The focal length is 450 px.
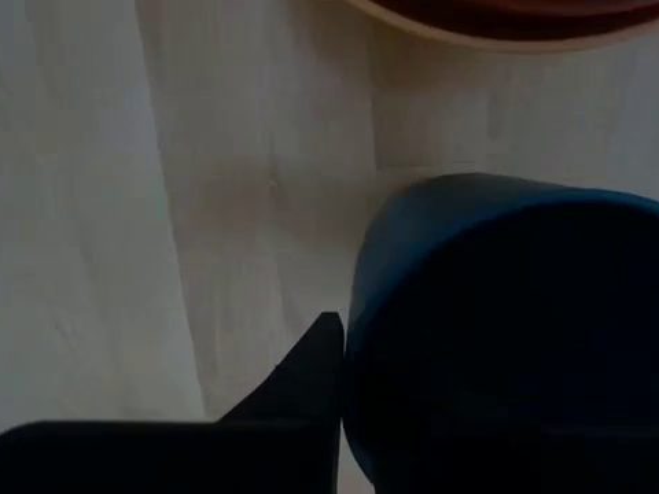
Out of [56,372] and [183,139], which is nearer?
[183,139]

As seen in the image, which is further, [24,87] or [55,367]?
[55,367]

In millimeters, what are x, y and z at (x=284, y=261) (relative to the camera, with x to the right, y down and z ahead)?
(-19, 6, 190)

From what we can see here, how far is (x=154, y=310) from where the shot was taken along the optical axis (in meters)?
0.197

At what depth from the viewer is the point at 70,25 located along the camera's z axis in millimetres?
167

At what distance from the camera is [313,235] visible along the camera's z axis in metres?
0.188

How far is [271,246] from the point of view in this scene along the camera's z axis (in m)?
0.189

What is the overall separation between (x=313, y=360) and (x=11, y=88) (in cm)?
18.1

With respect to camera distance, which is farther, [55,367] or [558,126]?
[55,367]

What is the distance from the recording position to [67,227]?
7.39 inches

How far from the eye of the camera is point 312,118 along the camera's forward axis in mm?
176

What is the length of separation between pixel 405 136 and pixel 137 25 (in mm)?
112

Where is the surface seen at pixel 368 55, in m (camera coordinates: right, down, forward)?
(0.014, -0.072, 0.170)

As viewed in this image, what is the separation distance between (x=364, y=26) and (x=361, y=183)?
5.8 centimetres

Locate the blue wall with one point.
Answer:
(534,342)

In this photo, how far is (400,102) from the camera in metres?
0.174

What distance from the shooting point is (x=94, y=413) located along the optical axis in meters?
0.212

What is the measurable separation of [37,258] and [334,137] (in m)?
0.142
